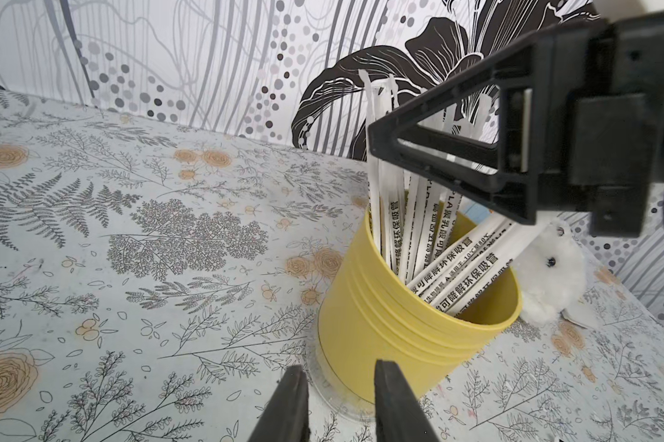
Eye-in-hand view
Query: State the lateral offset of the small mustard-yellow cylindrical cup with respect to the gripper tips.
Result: 0.9 inches right.
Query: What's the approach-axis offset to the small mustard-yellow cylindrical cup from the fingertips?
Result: I'd say 3.1 inches.
